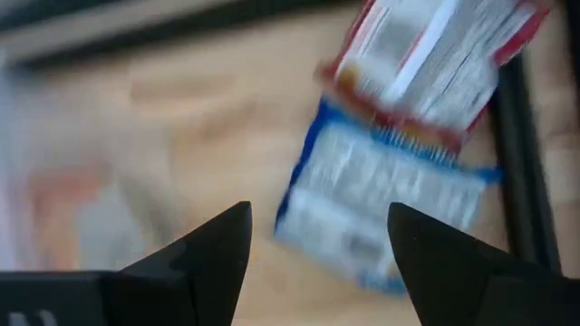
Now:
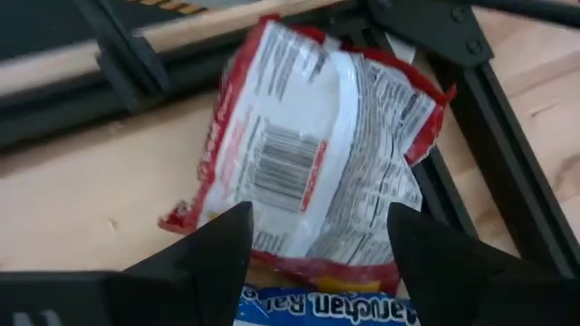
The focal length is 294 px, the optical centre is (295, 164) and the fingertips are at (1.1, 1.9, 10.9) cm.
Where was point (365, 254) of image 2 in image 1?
[438, 111]
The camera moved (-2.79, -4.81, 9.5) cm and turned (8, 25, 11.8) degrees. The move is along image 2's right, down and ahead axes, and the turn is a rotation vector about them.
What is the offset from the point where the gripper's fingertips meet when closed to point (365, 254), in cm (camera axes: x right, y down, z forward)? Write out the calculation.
Same point in image 1: (438, 111)
Lens distortion: small
Corrected for the turn = (438, 111) rotated by (-8, -25, -11.8) degrees = (291, 143)
Shift in y = 143 - 254 = -111 px
Pixels from centre = 143 - 164 = -21 px
Depth = (focal length × move down - pixels from centre × move ahead) / shift = (294 × (-4.81) - (-21) × 9.5) / (-111) = (-1414.14 - (-199.5)) / (-111) = -1214.64 / (-111) = 10.9 cm
Right of the camera = (x - centre x) × depth / focal length = (365 - 295) × 10.9 / 294 = 2.6 cm
Down from the camera = (y - centre y) × depth / focal length = (254 - 164) × 10.9 / 294 = 3.3 cm
From the fingertips = (right, down, depth) - fingertips = (2.6, 3.3, 10.9) - (1.1, 1.9, 10.9) = (1.5, 1.4, 0.0) cm
Would the fingertips close on that exact spot? maybe
